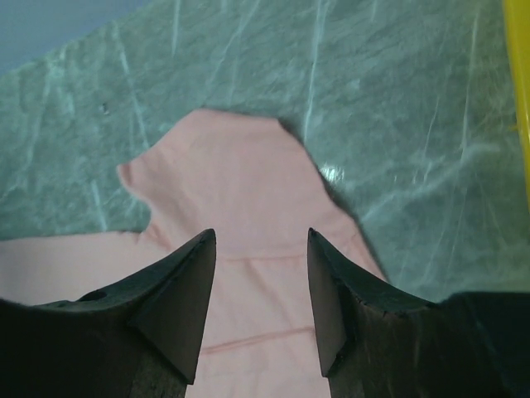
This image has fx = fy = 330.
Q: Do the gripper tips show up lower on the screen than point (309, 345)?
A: No.
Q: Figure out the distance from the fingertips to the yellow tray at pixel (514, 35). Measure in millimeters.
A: The gap from the gripper tips to the yellow tray is around 164 mm.
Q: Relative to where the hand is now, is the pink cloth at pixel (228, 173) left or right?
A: The side of the gripper that the pink cloth is on is the left.
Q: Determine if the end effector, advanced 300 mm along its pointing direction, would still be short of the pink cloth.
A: No
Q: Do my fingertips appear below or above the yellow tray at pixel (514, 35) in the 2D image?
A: The fingertips appear below the yellow tray at pixel (514, 35) in the 2D image.
